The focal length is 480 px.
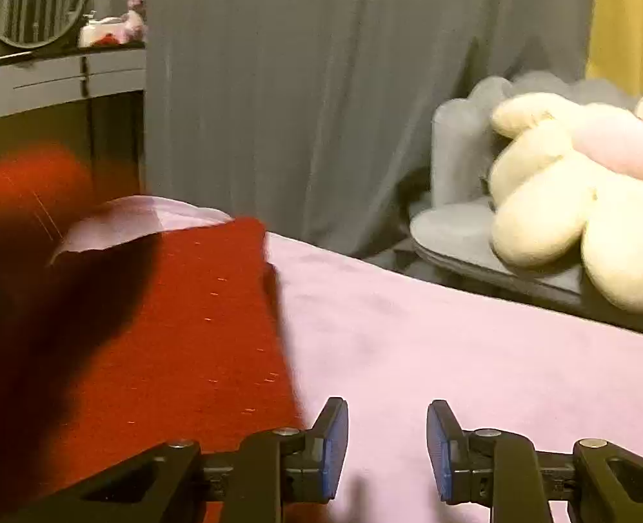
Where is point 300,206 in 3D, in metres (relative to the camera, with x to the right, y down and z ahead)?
(-0.056, -0.141, 1.236)

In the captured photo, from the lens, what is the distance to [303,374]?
0.26 meters

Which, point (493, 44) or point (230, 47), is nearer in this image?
point (493, 44)

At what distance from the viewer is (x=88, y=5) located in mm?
1504

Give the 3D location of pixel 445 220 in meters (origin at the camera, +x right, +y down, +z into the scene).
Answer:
(0.201, -0.068, 0.772)

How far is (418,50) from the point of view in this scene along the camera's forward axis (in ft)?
3.14

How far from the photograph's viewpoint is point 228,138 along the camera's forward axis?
4.358 feet

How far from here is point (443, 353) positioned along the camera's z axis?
28.3cm

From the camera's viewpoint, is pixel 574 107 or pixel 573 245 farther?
pixel 574 107

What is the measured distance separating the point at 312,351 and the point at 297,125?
97.7 cm

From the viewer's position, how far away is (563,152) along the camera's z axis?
2.152ft

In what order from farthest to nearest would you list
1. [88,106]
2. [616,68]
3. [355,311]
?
[88,106], [616,68], [355,311]

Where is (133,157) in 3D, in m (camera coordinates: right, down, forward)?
(-0.697, -0.387, 1.670)

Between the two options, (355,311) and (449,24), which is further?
(449,24)

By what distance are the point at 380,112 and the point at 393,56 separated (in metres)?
0.13

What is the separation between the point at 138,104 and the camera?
1.56 metres

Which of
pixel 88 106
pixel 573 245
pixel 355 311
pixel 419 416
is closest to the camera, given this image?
pixel 419 416

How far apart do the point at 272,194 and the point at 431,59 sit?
1.801 feet

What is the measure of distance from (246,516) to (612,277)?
0.56 meters

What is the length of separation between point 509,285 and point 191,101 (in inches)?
44.03

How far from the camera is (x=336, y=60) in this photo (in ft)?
3.46

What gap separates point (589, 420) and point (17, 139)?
1.84m

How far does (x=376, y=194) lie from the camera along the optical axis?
109.5cm
